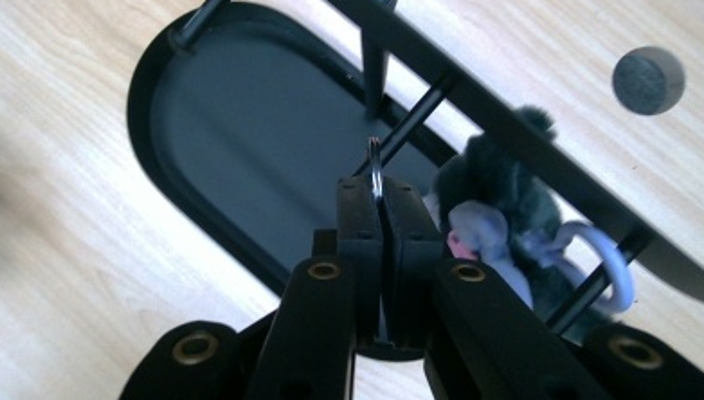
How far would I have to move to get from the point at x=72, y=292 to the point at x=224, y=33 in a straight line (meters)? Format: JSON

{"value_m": 0.238}

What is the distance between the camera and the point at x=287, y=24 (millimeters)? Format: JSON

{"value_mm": 297}

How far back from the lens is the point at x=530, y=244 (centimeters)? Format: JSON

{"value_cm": 15.4}

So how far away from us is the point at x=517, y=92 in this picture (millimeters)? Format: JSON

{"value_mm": 293}

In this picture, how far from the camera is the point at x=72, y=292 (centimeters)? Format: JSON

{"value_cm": 30.5}

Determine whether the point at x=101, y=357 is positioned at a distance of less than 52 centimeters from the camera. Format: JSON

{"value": true}

